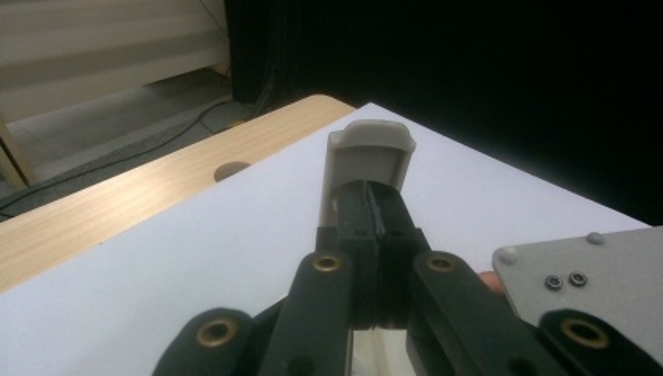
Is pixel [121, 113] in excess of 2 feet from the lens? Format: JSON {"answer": true}
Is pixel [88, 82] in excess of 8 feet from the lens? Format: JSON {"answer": false}
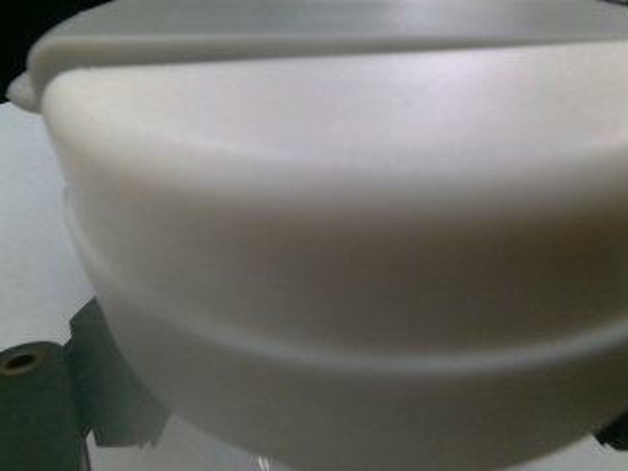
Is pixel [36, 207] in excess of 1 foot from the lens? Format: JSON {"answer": false}
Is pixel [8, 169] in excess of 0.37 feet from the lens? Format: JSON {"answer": true}
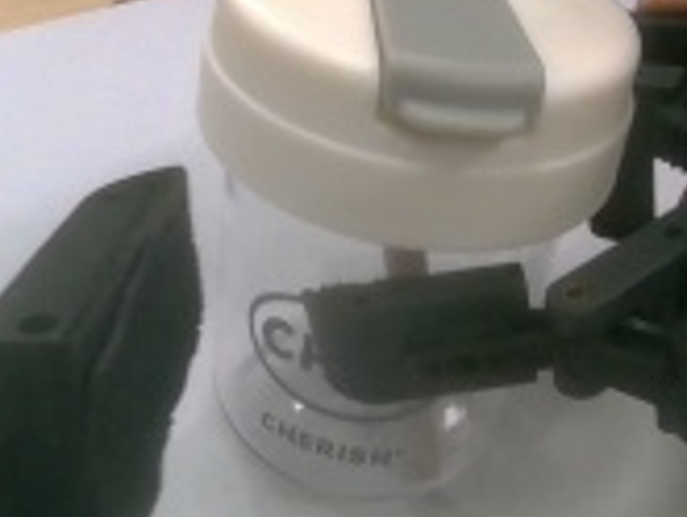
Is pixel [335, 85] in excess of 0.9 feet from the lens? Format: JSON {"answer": false}
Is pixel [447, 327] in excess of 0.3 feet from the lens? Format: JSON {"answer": true}
